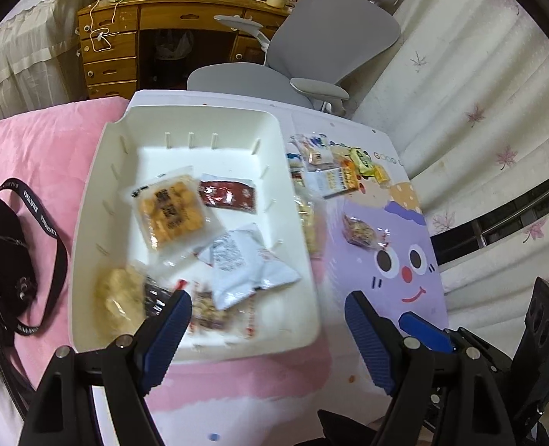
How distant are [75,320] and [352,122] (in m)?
0.668

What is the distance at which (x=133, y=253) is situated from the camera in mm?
265

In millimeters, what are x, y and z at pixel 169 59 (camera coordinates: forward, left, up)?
(1136, 653, 1054)

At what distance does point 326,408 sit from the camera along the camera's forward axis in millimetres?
253

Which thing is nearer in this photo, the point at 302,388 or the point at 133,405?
the point at 133,405

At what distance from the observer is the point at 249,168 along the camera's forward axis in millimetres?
379

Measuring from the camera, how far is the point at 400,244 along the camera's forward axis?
1.399 ft

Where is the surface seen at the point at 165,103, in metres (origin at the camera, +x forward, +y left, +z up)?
(0.393, 0.214, 0.241)

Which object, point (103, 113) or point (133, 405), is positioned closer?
point (133, 405)

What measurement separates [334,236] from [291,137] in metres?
0.202

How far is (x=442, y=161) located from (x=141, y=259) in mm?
621

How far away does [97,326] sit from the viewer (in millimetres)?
184

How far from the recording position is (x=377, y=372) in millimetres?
68

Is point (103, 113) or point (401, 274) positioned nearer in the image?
point (401, 274)

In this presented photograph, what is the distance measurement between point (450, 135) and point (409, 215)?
0.231 metres

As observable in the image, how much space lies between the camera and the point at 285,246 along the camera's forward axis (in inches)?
11.41

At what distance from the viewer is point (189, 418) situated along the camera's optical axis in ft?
0.654

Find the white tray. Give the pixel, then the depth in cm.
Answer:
(110, 186), 26.5 cm
